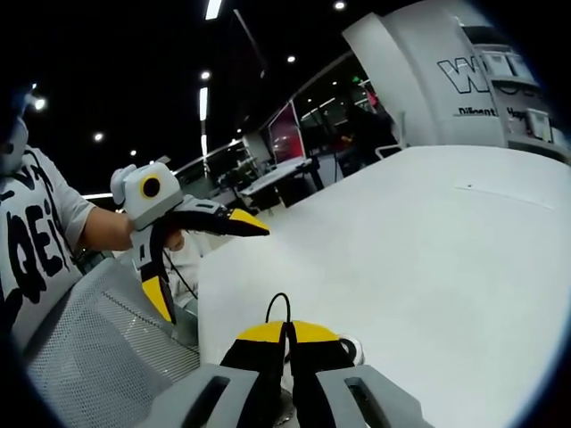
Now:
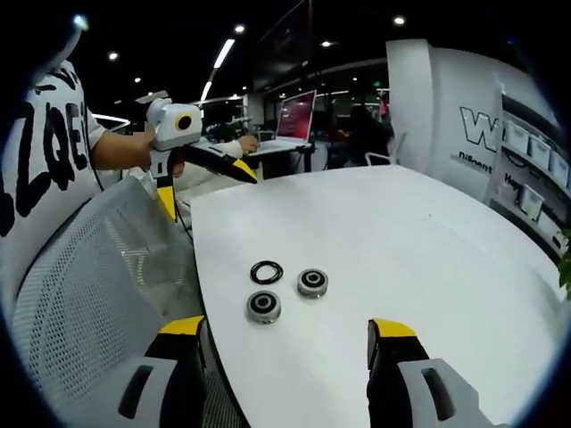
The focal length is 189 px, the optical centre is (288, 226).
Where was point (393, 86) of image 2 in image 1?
[370, 73]
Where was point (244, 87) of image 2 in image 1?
[239, 130]
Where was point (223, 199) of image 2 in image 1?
[230, 251]
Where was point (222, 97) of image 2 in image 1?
[222, 146]
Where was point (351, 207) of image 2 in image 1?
[375, 213]
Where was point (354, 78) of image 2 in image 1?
[334, 83]
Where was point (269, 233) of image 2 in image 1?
[279, 282]
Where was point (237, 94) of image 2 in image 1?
[235, 138]
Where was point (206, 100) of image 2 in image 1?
[208, 153]
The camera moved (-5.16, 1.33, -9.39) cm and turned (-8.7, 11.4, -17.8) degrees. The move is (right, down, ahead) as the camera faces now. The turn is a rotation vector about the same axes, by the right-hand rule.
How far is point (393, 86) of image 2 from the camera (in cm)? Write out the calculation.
Same point in image 1: (370, 73)
Lens distortion: too large to triangulate
Estimated depth ≈ 151.5 cm
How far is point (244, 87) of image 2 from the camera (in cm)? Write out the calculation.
Same point in image 1: (239, 130)
Lens distortion: too large to triangulate
Estimated depth ≈ 353.4 cm
